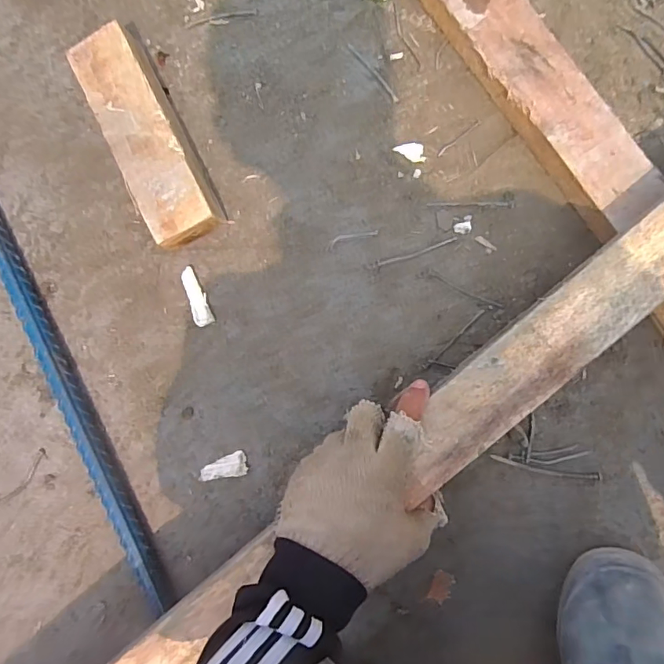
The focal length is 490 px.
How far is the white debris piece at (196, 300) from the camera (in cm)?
49.6
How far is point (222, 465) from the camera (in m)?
0.490
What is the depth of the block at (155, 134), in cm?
47.7
